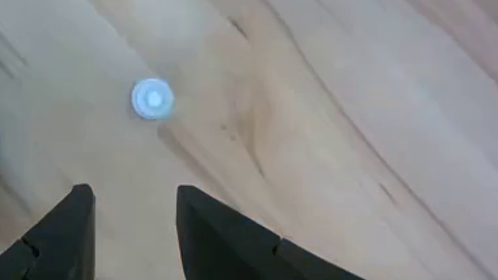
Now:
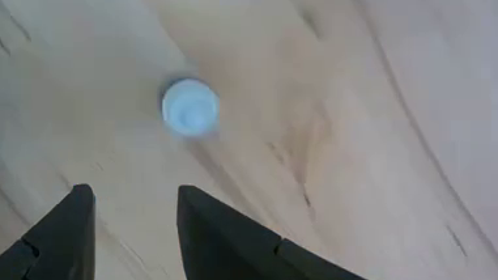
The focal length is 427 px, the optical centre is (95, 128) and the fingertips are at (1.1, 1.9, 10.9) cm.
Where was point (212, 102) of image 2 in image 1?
[171, 96]
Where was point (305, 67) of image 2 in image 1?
[240, 62]
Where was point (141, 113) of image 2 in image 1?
[116, 110]
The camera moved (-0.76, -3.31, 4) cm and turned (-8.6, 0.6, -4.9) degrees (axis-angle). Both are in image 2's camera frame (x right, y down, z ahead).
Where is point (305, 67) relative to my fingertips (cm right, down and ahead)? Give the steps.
Same point in image 1: (240, 62)
Lens distortion: small
Without the rotation = (240, 62) rotated by (8.6, -0.6, 4.9) degrees = (248, 8)
Shift in y = 8 - 67 = -59 px
Pixels from centre = 8 - 128 = -120 px
Depth = (focal length * move down - pixels from centre * move ahead) / shift = (427 * (-3.31) - (-120) * 4) / (-59) = (-1413.37 - (-480)) / (-59) = -933.37 / (-59) = 15.8 cm
Right of the camera = (x - centre x) * depth / focal length = (305 - 95) * 15.8 / 427 = 7.8 cm
Down from the camera = (y - centre y) * depth / focal length = (67 - 128) * 15.8 / 427 = -2.3 cm
Offset = (right, down, depth) - fingertips = (7.8, -2.3, 15.8) - (1.1, 1.9, 10.9) = (6.7, -4.2, 4.9) cm
Between the fingers? no
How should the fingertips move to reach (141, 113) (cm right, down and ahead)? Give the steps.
Same point in image 1: (116, 110)
Lens distortion: small
Without the rotation = (116, 110) rotated by (8.6, -0.6, 4.9) degrees = (116, 47)
Shift in y = 47 - 113 = -66 px
Pixels from centre = 47 - 128 = -81 px
Depth = (focal length * move down - pixels from centre * move ahead) / shift = (427 * (-3.31) - (-81) * 4) / (-66) = (-1413.37 - (-324)) / (-66) = -1089.37 / (-66) = 16.5 cm
Right of the camera = (x - centre x) * depth / focal length = (141 - 95) * 16.5 / 427 = 1.8 cm
Down from the camera = (y - centre y) * depth / focal length = (113 - 128) * 16.5 / 427 = -0.6 cm
Offset = (right, down, depth) - fingertips = (1.8, -0.6, 16.5) - (1.1, 1.9, 10.9) = (0.7, -2.5, 5.6) cm
Between the fingers? no
